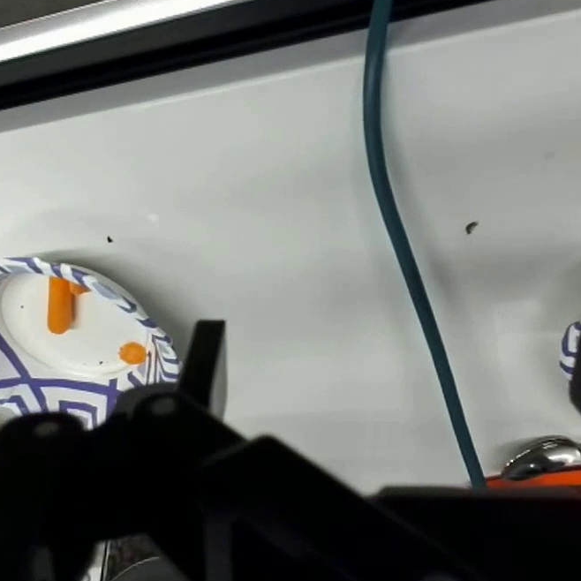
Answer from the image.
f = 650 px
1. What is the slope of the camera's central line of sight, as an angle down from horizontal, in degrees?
51
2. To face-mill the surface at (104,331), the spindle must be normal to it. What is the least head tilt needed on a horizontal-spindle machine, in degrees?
89
